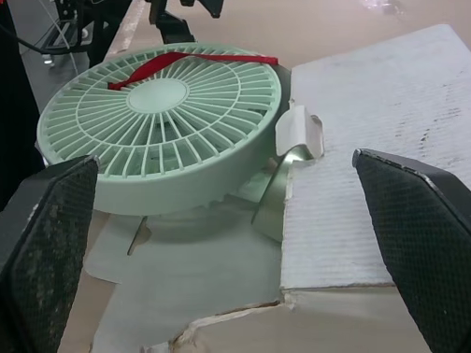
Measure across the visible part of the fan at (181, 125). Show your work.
Actual size ≈ 12.8 cm
Edge pixels: (45, 157), (279, 103)
Size in pixels = √((279 - 45)² + (157 - 103)²) = 240 px
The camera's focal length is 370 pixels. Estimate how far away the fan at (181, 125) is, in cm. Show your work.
Distance from the camera = focal length · actual size / size in pixels = 370 · 12.8 / 240 = 19.7 cm
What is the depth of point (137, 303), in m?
0.168
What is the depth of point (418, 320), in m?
0.071
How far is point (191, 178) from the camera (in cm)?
17.0
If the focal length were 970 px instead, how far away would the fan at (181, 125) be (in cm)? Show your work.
Distance from the camera = focal length · actual size / size in pixels = 970 · 12.8 / 240 = 51.7 cm
